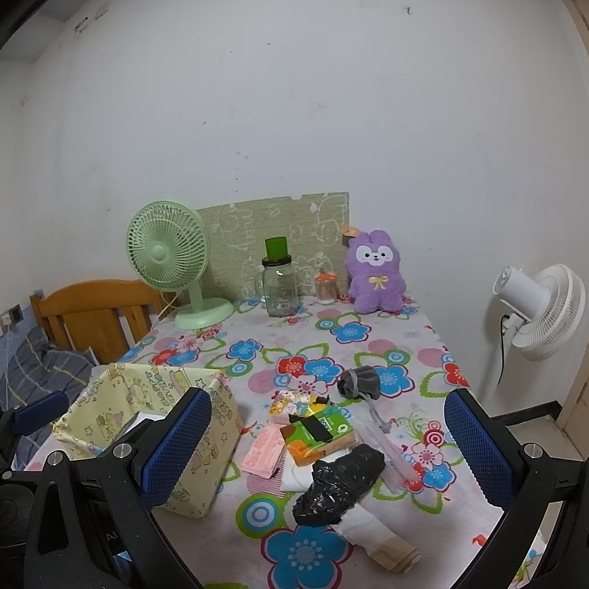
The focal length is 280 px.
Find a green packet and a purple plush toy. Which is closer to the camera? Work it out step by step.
Green packet: pixel (321, 434), depth: about 27.8 cm
Purple plush toy: pixel (371, 260), depth: about 65.7 cm
Depths: 27.8 < 65.7
Closer: green packet
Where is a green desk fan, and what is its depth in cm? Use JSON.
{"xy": [167, 244], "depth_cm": 51.8}
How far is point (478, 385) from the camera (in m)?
0.936
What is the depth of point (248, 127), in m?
0.618
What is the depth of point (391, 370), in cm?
44.5
